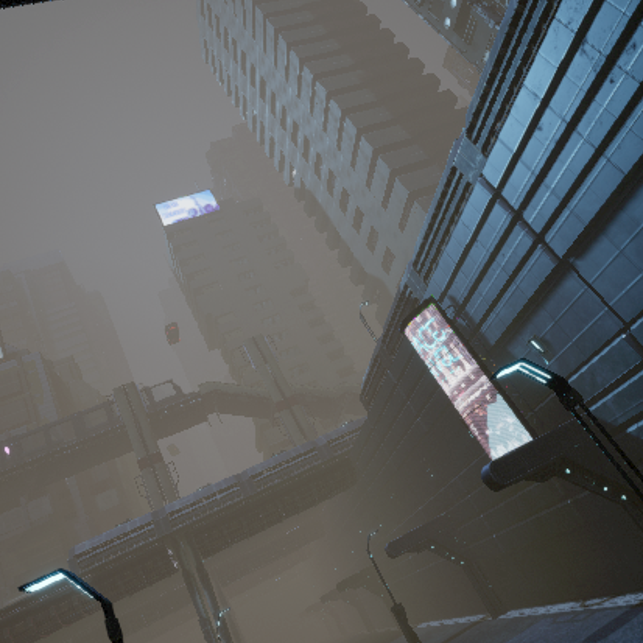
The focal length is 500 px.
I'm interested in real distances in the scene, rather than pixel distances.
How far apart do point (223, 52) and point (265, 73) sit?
14.9m

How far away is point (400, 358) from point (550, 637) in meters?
12.1

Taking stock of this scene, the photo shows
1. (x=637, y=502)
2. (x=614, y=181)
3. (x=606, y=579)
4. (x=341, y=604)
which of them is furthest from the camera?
(x=341, y=604)

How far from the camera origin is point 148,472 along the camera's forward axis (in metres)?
43.6

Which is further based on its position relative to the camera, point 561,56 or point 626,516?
point 626,516

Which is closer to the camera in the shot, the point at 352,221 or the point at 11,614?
the point at 11,614

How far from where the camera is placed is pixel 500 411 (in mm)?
18328

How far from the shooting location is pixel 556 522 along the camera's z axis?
56.1 feet

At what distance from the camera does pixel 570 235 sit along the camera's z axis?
13126mm

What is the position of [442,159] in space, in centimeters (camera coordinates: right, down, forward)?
(1116, -1482, 4847)

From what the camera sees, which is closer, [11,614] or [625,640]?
[625,640]

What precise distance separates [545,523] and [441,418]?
6074 mm

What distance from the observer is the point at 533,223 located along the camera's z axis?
46.1 ft

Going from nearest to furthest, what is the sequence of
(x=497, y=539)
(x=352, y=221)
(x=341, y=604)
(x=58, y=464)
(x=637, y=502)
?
(x=637, y=502) → (x=497, y=539) → (x=58, y=464) → (x=352, y=221) → (x=341, y=604)

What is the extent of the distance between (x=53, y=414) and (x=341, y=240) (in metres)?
41.7

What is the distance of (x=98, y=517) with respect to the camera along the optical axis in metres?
56.6

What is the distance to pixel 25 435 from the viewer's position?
46.3 m

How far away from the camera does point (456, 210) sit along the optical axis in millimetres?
17588

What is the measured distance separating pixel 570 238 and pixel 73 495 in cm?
5906

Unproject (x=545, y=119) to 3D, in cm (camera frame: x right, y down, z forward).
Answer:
(536, -481, 1276)

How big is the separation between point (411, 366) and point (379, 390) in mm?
5563

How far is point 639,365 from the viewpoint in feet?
41.1

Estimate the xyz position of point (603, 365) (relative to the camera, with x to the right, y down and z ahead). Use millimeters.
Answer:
(7352, 1206, 13421)
